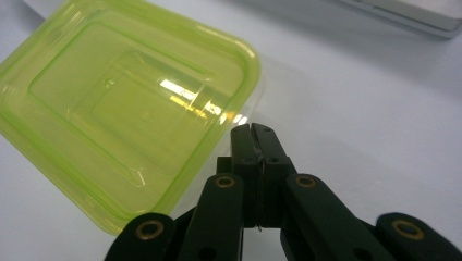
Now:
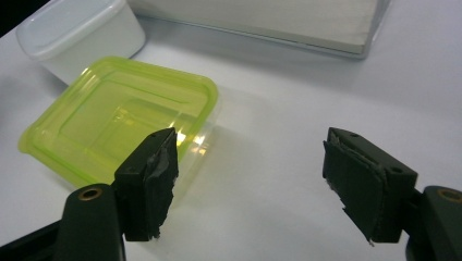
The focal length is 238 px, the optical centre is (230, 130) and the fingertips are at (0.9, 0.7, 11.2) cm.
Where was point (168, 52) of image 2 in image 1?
out of view
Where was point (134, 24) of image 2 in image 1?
out of view
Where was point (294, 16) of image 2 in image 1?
out of view
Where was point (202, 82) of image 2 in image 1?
[237, 48]
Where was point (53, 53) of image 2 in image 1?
out of view
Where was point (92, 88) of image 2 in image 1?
[76, 30]
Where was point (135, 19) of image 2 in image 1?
out of view
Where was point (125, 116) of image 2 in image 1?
[120, 74]
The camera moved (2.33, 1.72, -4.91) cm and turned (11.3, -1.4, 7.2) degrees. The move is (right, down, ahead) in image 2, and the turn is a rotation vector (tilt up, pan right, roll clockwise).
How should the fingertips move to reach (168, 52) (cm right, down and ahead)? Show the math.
Match in image 1: out of view, so can't triangulate
Estimated depth ~ 29.1 cm
Right of the camera = (x - centre x) * depth / focal length = (168 - 230) * 29.1 / 238 = -7.6 cm
Down from the camera = (y - centre y) * depth / focal length = (52 - 130) * 29.1 / 238 = -9.5 cm
From the fingertips = (right, down, depth) - fingertips = (-7.6, -9.5, 29.1) - (0.9, 0.7, 11.2) = (-8.5, -10.2, 17.9) cm
Between the fingers? no
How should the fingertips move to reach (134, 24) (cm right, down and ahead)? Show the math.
Match in image 1: out of view, so can't triangulate
Estimated depth ~ 28.5 cm
Right of the camera = (x - centre x) * depth / focal length = (134 - 230) * 28.5 / 238 = -11.5 cm
Down from the camera = (y - centre y) * depth / focal length = (24 - 130) * 28.5 / 238 = -12.7 cm
From the fingertips = (right, down, depth) - fingertips = (-11.5, -12.7, 28.5) - (0.9, 0.7, 11.2) = (-12.4, -13.4, 17.3) cm
Between the fingers? no
